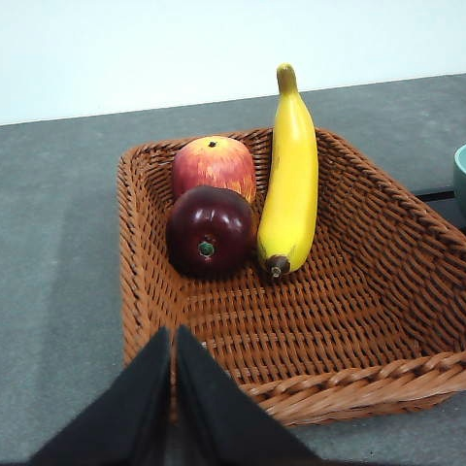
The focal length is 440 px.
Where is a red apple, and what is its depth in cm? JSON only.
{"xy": [214, 165], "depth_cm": 33.5}
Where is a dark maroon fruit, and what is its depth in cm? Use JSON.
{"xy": [208, 231], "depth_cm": 28.8}
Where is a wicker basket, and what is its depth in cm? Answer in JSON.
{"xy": [399, 244], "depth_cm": 28.5}
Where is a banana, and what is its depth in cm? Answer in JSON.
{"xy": [290, 169], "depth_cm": 34.8}
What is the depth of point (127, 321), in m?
0.213
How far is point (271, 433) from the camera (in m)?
0.073
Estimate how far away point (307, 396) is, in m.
0.173
